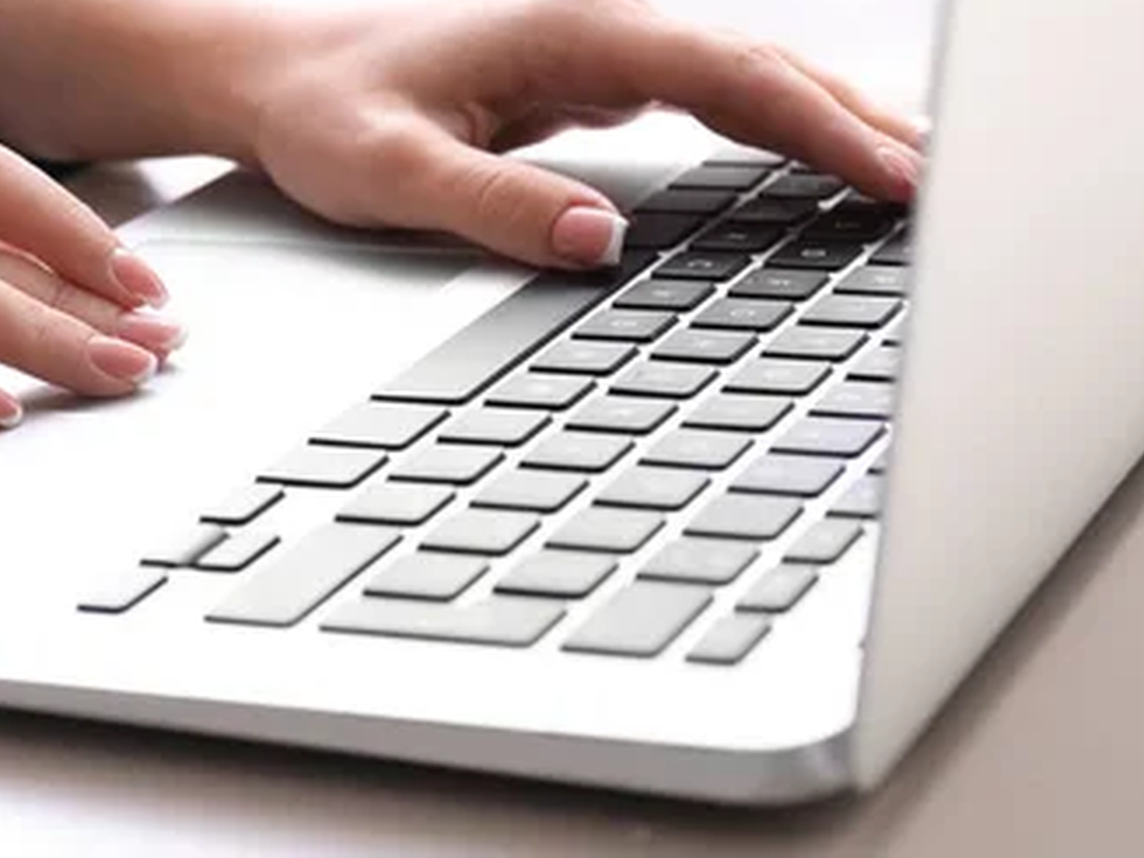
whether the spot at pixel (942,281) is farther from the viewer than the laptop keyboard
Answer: nope
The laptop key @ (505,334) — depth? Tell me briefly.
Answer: About 35.5 in.
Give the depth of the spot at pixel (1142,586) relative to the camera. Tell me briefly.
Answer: Somewhere near 31.0 in.
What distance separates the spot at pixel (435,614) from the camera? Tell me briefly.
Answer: Maybe 29.1 in.
